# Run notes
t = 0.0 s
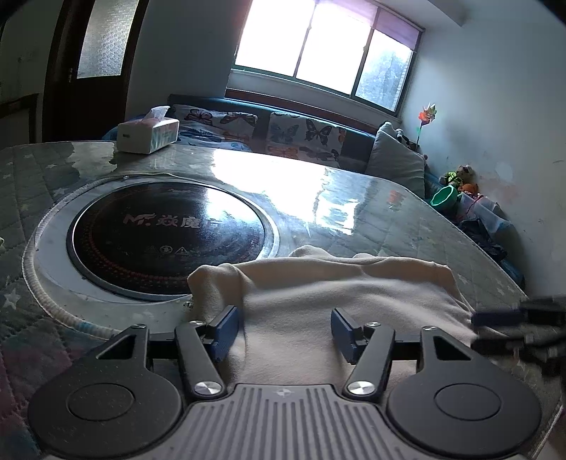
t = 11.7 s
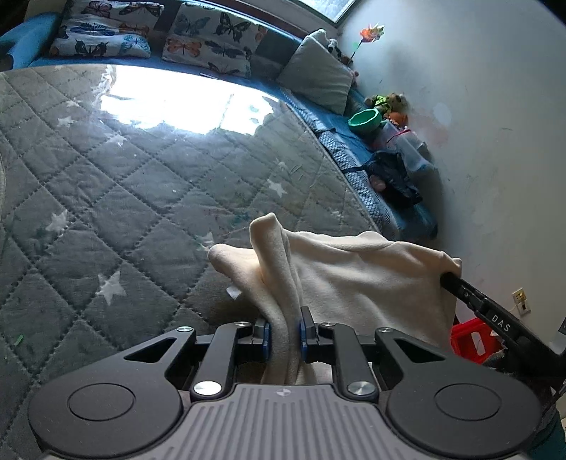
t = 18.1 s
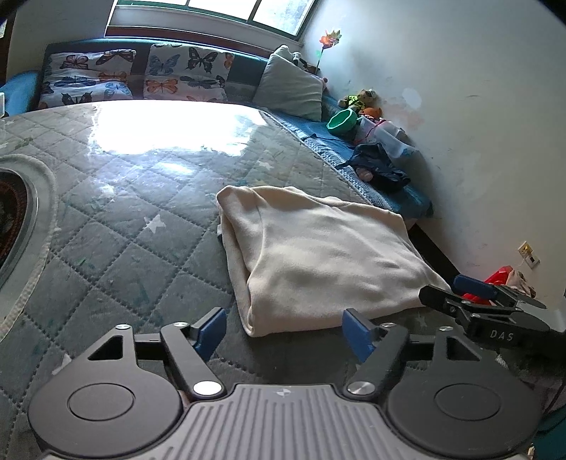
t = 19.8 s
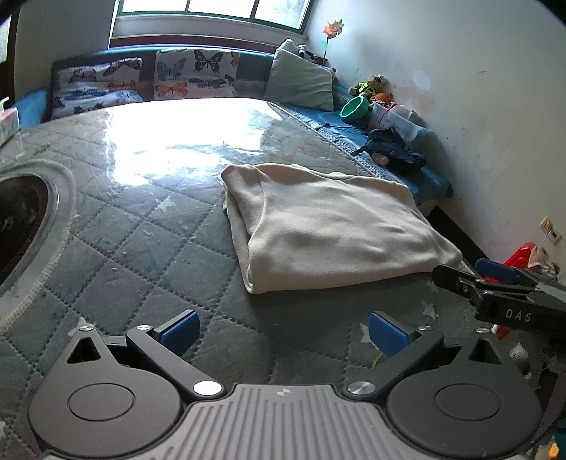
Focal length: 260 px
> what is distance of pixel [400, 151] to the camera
about 140.7 cm
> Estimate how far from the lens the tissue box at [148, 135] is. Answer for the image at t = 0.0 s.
about 41.5 cm
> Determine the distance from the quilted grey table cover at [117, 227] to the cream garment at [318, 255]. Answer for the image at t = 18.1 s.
about 19.0 cm
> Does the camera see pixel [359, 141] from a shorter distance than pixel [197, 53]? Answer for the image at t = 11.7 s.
no
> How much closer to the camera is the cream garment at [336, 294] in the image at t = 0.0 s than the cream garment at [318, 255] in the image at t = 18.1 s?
6.0 cm
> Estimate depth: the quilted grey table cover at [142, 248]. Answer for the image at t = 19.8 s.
about 20.4 cm
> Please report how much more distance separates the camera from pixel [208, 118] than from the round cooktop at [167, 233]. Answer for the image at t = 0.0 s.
about 137.4 cm
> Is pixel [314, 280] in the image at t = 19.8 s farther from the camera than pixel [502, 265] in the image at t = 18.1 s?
no
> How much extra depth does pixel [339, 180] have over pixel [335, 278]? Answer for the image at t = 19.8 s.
about 13.5 cm
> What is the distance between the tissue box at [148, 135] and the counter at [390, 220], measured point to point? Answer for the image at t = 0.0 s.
about 45.9 cm
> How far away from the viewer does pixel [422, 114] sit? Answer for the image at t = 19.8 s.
about 168.0 cm
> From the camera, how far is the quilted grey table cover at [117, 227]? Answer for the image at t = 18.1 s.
about 20.6 cm
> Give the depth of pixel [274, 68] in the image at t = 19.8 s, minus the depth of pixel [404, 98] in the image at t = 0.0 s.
-90.8 cm
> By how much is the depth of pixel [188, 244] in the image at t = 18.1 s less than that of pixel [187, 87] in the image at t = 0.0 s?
144.3 cm
